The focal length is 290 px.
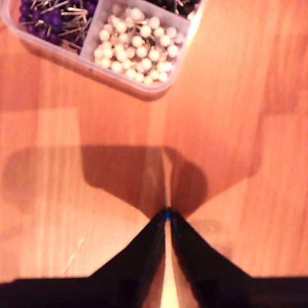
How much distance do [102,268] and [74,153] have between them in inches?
2.28

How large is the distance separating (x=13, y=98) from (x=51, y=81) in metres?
0.018

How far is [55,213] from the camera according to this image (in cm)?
13.3

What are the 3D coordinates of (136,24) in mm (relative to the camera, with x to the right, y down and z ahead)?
(-7, -48, 109)

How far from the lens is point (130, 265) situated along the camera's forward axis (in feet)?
0.281

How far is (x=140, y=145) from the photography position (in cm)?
12.7

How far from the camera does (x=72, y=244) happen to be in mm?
136

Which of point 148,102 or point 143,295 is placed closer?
point 143,295

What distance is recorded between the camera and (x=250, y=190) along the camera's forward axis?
0.131 metres

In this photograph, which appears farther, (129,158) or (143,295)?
(129,158)

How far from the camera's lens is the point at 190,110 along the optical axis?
0.124 m

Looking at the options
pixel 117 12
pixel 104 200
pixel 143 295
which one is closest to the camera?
pixel 143 295

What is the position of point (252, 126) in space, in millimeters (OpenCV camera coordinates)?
(43, -12, 126)

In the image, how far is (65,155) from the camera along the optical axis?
127 mm

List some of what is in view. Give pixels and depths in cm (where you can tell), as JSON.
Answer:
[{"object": "clear box", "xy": [141, 87]}, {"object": "blue pin", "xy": [166, 216], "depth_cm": 13.2}, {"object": "table", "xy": [256, 161], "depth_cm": 12.9}]

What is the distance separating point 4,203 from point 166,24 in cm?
10.3

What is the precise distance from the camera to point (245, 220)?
134mm

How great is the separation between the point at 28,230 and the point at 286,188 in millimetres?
119
